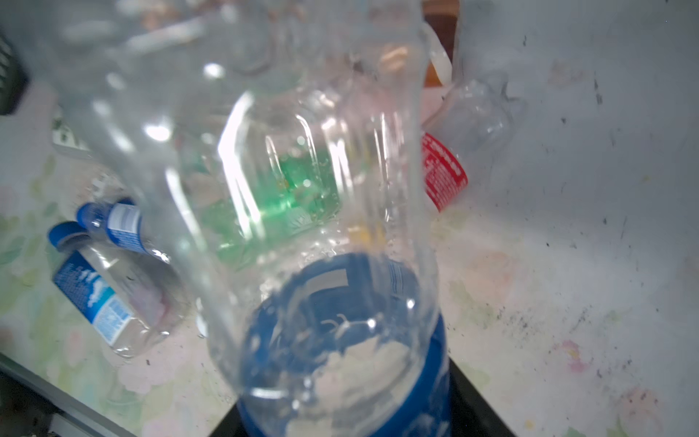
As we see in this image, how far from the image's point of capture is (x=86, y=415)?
308 millimetres

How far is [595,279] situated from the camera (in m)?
0.22

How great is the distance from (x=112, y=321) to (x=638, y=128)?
1.670ft

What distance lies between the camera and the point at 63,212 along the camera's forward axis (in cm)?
31.7

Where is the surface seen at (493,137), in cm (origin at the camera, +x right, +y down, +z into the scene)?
(13.1, -8.1, 23.4)

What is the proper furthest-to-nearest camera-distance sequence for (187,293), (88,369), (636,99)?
(88,369) → (187,293) → (636,99)

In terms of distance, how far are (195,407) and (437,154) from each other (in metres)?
0.36

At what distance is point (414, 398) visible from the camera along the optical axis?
0.07 m

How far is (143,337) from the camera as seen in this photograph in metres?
0.25

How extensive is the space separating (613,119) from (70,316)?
63.0cm

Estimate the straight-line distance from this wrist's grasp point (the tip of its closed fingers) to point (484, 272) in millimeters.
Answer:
185

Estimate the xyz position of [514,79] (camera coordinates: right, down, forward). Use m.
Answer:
(0.150, -0.132, 0.231)

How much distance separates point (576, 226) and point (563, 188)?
0.03 meters

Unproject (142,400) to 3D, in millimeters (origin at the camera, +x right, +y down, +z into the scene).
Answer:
(-256, 191, 293)

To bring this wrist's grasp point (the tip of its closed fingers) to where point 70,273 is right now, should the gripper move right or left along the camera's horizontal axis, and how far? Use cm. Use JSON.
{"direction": "left", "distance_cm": 28.0}

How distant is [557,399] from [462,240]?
156mm

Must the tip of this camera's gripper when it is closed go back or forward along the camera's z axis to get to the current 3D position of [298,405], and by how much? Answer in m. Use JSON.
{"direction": "back", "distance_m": 0.020}

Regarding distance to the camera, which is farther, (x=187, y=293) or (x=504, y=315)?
(x=187, y=293)

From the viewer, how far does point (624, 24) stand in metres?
0.22

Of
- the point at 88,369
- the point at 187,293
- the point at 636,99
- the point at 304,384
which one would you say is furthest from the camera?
the point at 88,369

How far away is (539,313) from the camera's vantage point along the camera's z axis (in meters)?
0.23

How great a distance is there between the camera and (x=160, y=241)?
239 mm

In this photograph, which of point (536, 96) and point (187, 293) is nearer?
point (536, 96)

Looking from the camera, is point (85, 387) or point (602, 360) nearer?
point (602, 360)

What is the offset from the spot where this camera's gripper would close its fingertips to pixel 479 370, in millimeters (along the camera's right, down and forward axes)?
(117, 74, 137)

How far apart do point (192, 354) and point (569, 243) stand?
40.4cm

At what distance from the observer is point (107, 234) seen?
238mm
